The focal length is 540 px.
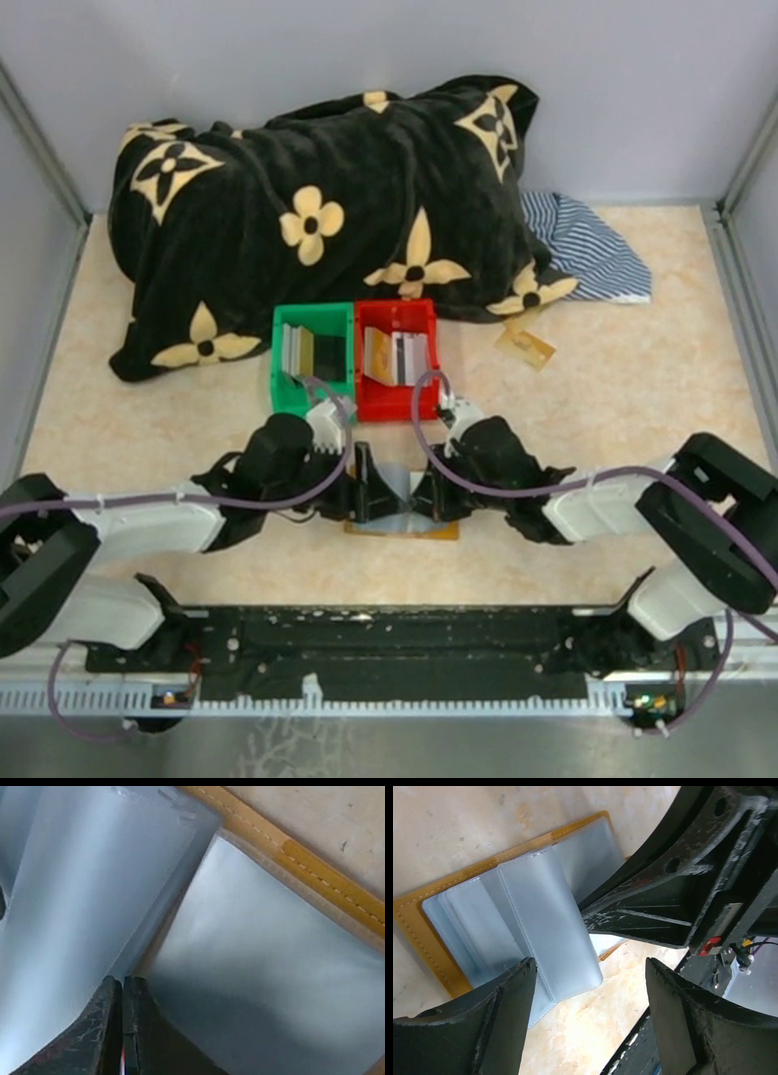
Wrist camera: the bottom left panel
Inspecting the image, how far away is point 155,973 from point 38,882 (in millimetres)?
44

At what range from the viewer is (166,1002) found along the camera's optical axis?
0.463ft

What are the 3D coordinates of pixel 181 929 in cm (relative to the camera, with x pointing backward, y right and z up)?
(-13.7, -0.3, 0.0)

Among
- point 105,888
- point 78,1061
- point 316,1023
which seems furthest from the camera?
point 105,888

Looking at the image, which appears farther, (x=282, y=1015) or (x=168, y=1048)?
(x=282, y=1015)

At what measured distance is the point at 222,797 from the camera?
0.435 feet

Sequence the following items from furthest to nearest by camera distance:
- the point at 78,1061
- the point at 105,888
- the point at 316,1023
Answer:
the point at 105,888 > the point at 316,1023 > the point at 78,1061

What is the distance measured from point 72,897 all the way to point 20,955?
29mm

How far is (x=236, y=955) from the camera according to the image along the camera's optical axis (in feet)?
0.42

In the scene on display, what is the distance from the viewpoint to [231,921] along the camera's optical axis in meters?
0.13

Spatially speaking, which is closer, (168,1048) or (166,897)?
(168,1048)

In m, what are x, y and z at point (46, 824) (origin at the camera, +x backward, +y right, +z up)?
(-0.149, -0.042, 0.030)

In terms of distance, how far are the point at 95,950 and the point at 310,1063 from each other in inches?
2.49

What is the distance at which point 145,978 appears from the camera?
0.14m

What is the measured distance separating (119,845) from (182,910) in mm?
24

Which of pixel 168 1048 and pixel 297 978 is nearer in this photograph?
pixel 168 1048

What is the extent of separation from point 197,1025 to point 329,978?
0.04 meters

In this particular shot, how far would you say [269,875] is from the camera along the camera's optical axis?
0.12m

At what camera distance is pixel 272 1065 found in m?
0.13

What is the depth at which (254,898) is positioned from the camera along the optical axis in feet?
0.41

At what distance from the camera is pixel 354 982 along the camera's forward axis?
116 mm

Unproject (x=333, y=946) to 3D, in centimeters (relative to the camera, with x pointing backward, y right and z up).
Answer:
(-11.7, 2.9, -0.3)

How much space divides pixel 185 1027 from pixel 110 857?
0.156ft
